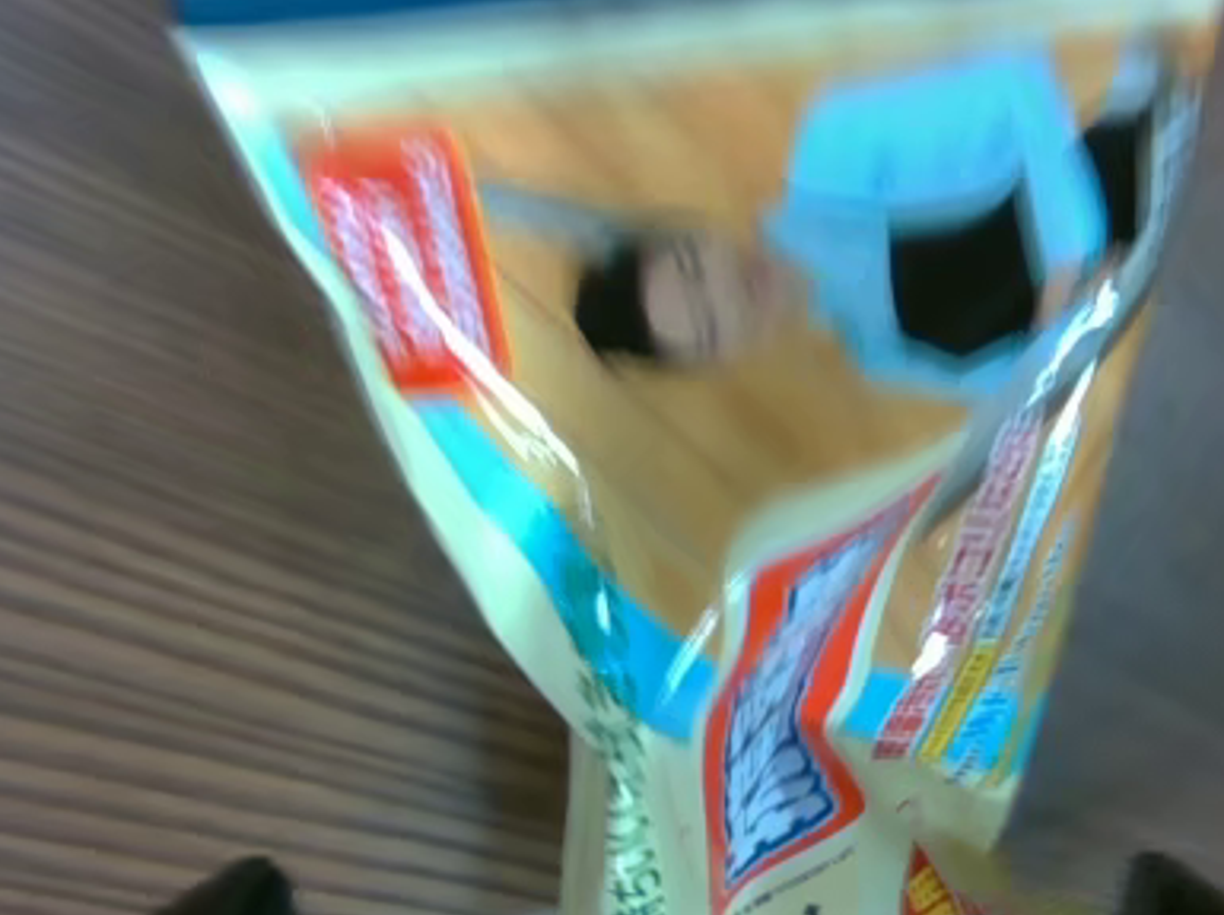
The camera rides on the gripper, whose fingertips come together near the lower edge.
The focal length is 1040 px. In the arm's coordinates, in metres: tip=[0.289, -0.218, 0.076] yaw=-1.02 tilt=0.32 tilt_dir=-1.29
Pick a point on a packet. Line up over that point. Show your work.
Packet: pixel (723, 227)
Where the gripper would land: (614, 690)
Offset right in the picture ≈ 0.017 m
Offset up in the picture ≈ 0.049 m
Picture right, in the arm's axes = (cos(yaw), sin(yaw)) = (cos(-1.02), sin(-1.02)) = (0.523, -0.852)
Picture up, in the arm's axes = (-sin(yaw), cos(yaw)) = (0.852, 0.523)
Move = offset right × picture right + offset up × picture up = 0.017 × (0.523, -0.852) + 0.049 × (0.852, 0.523) = (0.051, 0.011) m
Goal = tip + move = (0.289, -0.218) + (0.051, 0.011) = (0.340, -0.207) m
Distance to move = √(0.051² + 0.011²) = 0.052 m
Lined up before the move (within 0.02 m)? 0.052 ≥ 0.02, so no
